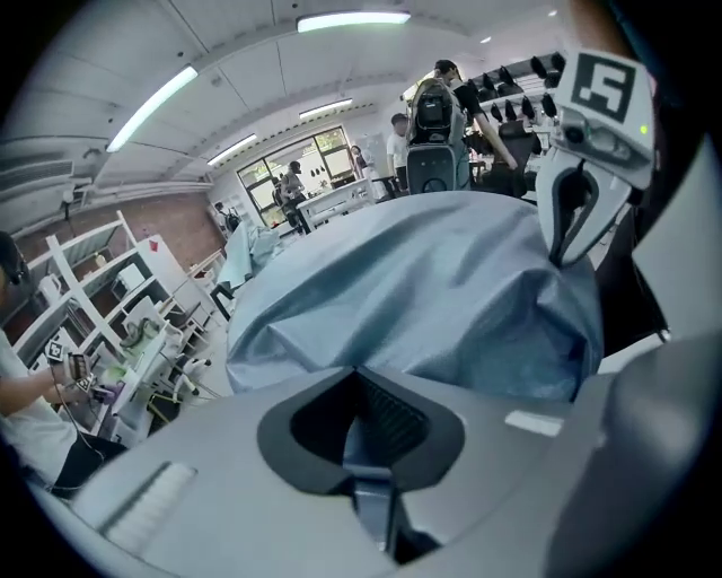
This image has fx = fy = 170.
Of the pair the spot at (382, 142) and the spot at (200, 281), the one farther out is the spot at (382, 142).
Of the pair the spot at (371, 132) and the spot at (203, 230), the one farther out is the spot at (371, 132).
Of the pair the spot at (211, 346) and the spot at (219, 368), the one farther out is the spot at (211, 346).
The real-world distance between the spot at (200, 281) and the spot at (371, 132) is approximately 5.82 meters.
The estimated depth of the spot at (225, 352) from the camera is 1.40 meters.
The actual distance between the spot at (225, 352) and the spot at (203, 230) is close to 3.97 meters.
